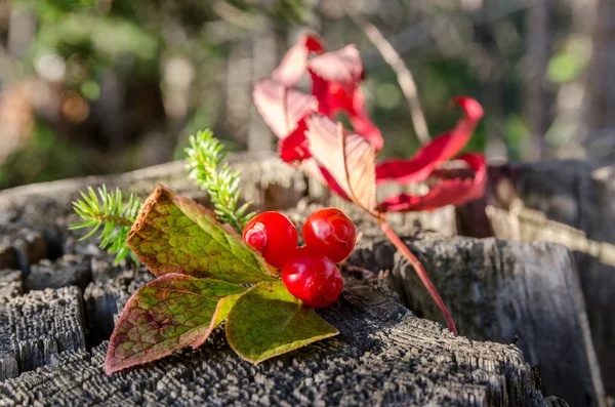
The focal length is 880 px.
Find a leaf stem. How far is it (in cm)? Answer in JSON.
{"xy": [419, 273], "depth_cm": 15.4}
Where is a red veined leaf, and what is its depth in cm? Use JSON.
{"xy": [166, 319], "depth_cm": 13.5}
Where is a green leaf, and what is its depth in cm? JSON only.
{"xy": [192, 242], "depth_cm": 13.7}
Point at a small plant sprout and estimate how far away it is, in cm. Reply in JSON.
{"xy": [216, 178], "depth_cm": 15.6}
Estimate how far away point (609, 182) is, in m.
0.220
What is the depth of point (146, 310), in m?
0.135
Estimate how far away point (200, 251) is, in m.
0.138
